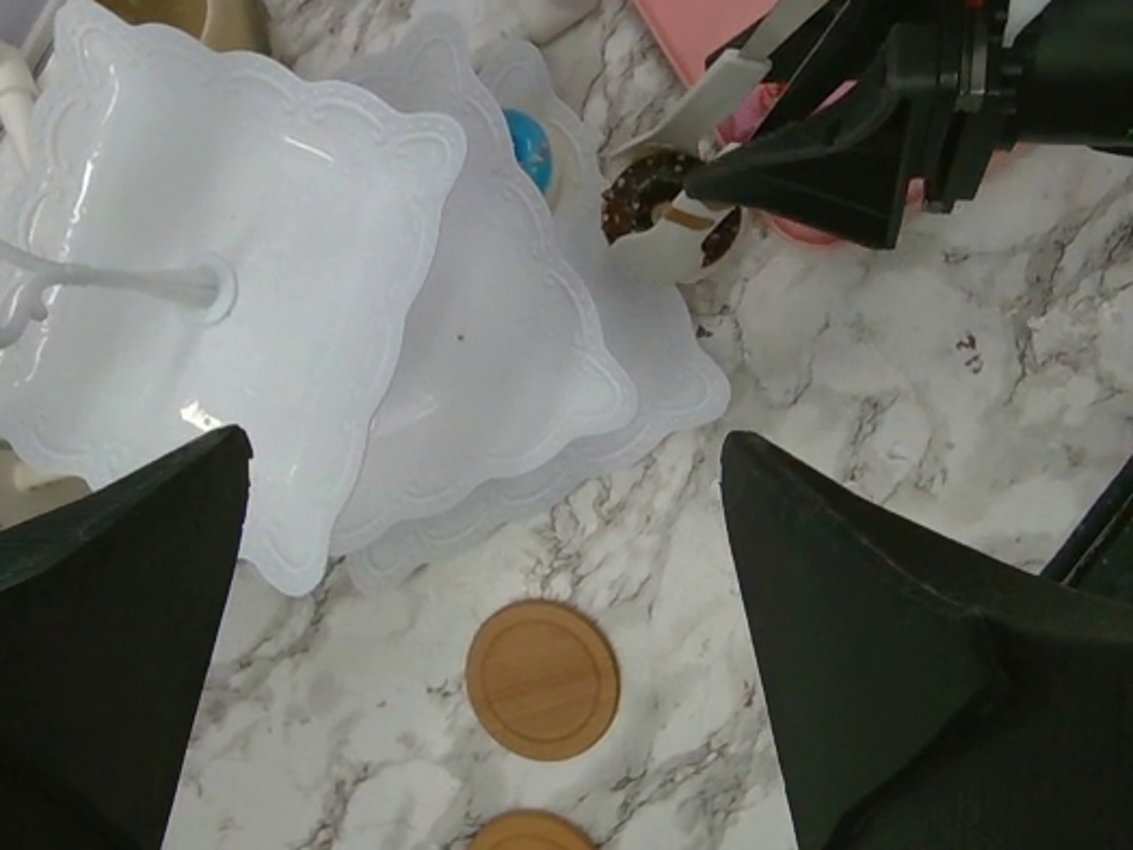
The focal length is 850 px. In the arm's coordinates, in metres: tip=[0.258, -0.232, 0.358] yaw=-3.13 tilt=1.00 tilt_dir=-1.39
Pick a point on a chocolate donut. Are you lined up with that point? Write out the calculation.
Chocolate donut: pixel (651, 204)
Where the gripper would land, going straight down: (661, 436)
Gap right in the picture: about 0.004 m
Gap up in the picture: about 0.107 m
Picture right, in the arm's axes = (cos(yaw), sin(yaw)) = (cos(-3.13), sin(-3.13)) = (-1.000, -0.012)
Picture up, in the arm's axes = (-sin(yaw), cos(yaw)) = (0.012, -1.000)
Move = gap right * picture right + gap up * picture up = 0.004 * (-1.000, -0.012) + 0.107 * (0.012, -1.000) = (-0.003, -0.107) m
New position = tip + move = (0.258, -0.232) + (-0.003, -0.107) = (0.255, -0.339) m
Distance to move = sqrt((-0.003)^2 + (-0.107)^2) = 0.107 m
Lined up (within 0.02 m)? 0.107 >= 0.02, so no
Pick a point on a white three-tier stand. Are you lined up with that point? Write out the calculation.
White three-tier stand: pixel (234, 204)
Where the gripper would land, going straight down: (661, 436)
Gap right in the picture: about -0.110 m
Gap up in the picture: about 0.074 m
Picture right, in the arm's axes = (cos(yaw), sin(yaw)) = (cos(-3.13), sin(-3.13)) = (-1.000, -0.012)
Picture up, in the arm's axes = (-sin(yaw), cos(yaw)) = (0.012, -1.000)
Move = gap right * picture right + gap up * picture up = -0.110 * (-1.000, -0.012) + 0.074 * (0.012, -1.000) = (0.111, -0.073) m
New position = tip + move = (0.258, -0.232) + (0.111, -0.073) = (0.369, -0.305) m
Distance to move = sqrt(0.111^2 + (-0.073)^2) = 0.133 m
Lined up (within 0.02 m)? 0.133 >= 0.02, so no
